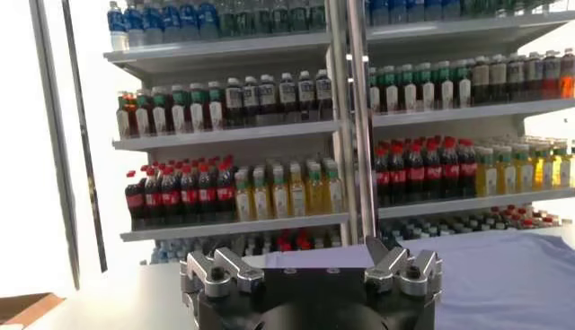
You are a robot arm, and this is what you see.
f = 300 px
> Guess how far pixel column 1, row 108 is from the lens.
1.739m
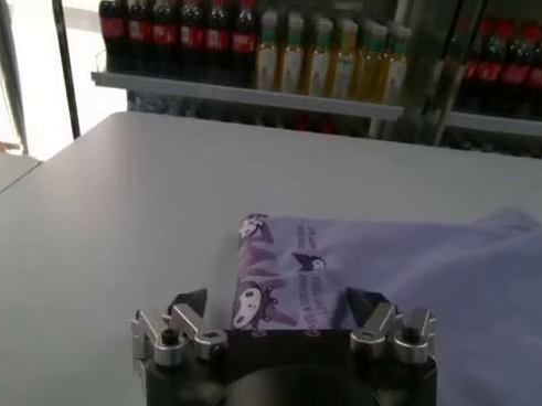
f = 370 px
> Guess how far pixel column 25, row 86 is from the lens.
1.685m
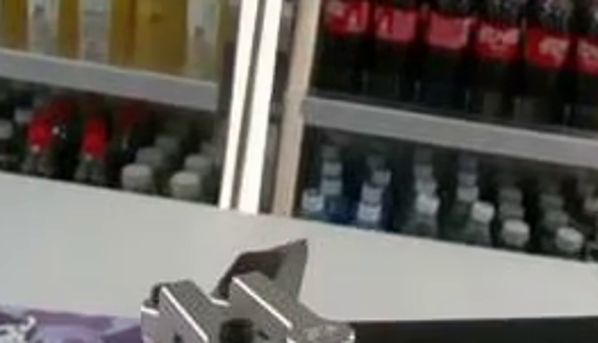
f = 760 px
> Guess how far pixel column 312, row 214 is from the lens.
1.119m
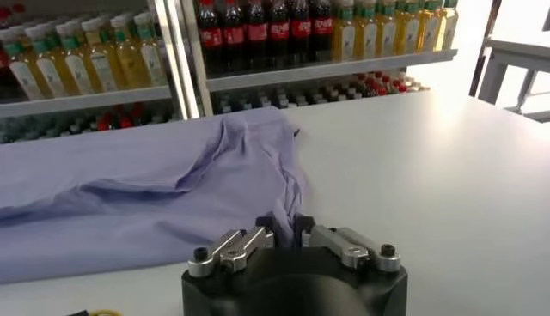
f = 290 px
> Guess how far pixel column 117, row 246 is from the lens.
0.221m
